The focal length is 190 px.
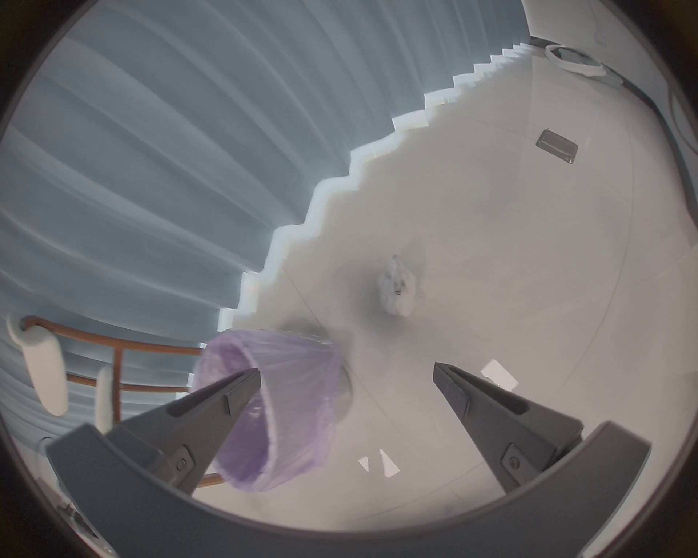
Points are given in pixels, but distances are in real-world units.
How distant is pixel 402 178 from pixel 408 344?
1.433ft

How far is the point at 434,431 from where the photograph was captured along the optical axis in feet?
0.88

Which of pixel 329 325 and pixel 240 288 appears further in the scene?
pixel 240 288

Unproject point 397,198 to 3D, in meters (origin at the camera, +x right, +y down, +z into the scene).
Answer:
(0.133, -0.217, 0.466)

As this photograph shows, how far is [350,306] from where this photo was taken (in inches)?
17.19

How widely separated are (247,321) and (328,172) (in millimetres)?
573

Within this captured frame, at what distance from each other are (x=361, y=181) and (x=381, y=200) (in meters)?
0.12

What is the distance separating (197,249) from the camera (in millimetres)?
480

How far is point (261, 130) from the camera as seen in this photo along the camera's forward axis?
0.39 metres

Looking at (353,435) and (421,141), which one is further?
(421,141)

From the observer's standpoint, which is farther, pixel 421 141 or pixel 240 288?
pixel 240 288

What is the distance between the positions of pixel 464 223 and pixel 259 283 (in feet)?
2.15

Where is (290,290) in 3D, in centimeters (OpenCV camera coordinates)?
(-17.2, 3.1, 55.0)

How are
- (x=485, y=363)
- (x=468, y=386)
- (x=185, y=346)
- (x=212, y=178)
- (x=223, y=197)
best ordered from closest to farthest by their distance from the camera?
1. (x=468, y=386)
2. (x=485, y=363)
3. (x=212, y=178)
4. (x=223, y=197)
5. (x=185, y=346)

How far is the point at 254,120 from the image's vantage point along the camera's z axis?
1.194ft

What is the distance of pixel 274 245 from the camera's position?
62.5 cm

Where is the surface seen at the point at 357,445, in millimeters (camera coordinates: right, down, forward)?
(20, 355, 320)

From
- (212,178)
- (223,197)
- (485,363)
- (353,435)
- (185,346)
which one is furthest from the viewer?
(185,346)

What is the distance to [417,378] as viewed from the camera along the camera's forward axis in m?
0.32

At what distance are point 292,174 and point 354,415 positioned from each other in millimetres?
650

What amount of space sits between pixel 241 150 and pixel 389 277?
1.447 feet

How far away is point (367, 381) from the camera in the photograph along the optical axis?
14.25 inches

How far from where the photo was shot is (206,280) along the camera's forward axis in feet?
1.67
